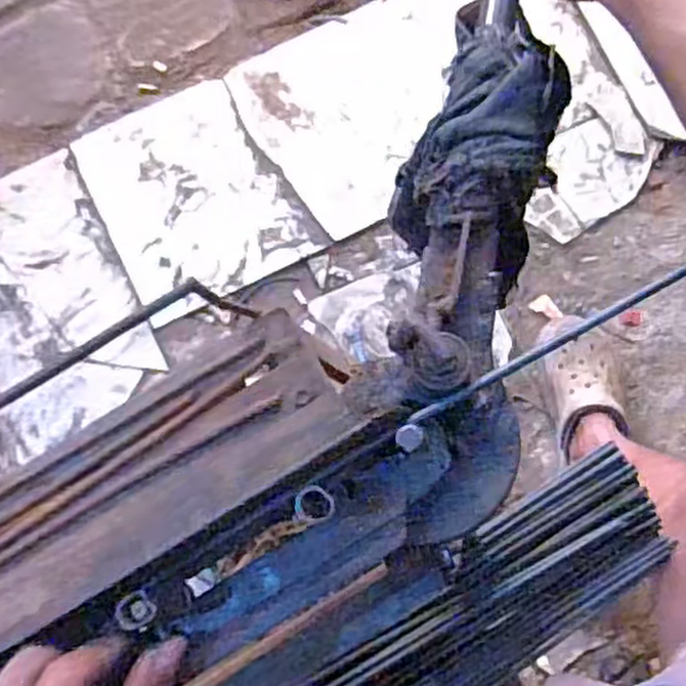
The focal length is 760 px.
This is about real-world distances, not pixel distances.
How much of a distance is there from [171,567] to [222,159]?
37.97 inches

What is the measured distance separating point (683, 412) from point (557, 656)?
40.2 cm

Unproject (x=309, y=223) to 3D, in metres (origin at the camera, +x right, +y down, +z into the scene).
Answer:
(-0.038, -0.175, 1.170)

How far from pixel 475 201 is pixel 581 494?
297 millimetres

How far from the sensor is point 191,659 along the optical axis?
336mm

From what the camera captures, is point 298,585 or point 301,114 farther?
point 301,114

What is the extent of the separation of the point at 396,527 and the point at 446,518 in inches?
0.91

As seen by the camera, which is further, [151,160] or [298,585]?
[151,160]

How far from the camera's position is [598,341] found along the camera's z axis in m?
1.006

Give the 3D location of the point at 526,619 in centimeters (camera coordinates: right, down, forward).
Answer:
(14.3, 21.4, 55.7)

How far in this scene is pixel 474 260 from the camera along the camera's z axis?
0.347 metres

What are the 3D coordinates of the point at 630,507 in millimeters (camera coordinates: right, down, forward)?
(215, 123, 528)

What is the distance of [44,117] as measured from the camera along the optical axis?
1.262 metres

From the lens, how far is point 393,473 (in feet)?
1.079

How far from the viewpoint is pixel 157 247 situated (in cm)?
120.6

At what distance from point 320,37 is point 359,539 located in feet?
3.417

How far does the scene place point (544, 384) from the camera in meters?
1.056

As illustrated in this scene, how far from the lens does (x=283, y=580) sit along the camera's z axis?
337 millimetres

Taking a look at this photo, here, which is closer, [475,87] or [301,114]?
[475,87]

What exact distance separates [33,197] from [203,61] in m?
0.324

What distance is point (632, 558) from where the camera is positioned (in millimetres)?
528
